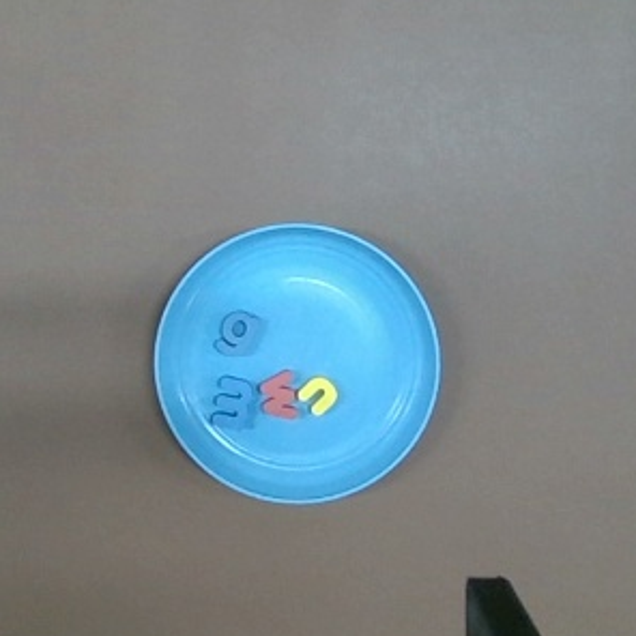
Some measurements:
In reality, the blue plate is 19.6 centimeters wide.
